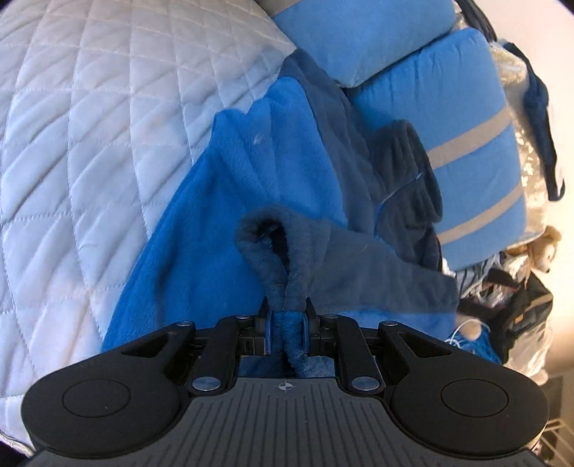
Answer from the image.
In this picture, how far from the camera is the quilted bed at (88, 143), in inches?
5.0 inches
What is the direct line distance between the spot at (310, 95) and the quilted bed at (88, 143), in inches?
8.3 inches
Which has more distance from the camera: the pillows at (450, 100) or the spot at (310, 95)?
the pillows at (450, 100)
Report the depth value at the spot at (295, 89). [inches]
9.2 inches
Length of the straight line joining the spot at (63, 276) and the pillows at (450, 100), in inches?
22.3 inches
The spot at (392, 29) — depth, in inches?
12.3 inches
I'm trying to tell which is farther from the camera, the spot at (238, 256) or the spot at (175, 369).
the spot at (238, 256)
